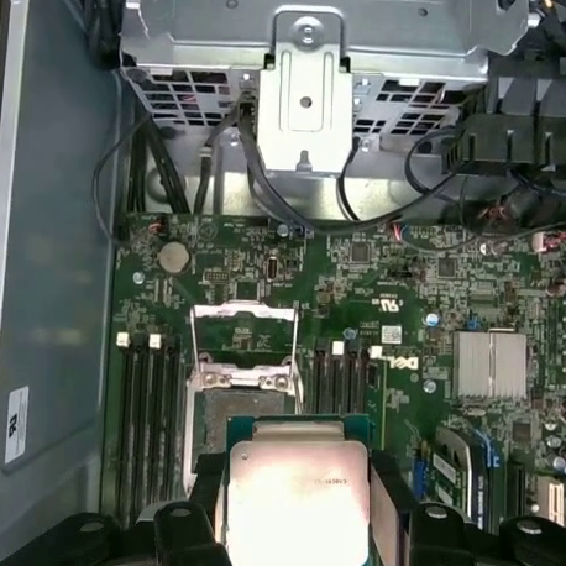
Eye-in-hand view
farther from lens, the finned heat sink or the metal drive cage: The finned heat sink
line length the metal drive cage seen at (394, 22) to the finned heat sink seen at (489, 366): 21.3 centimetres
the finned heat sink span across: 4.6 centimetres
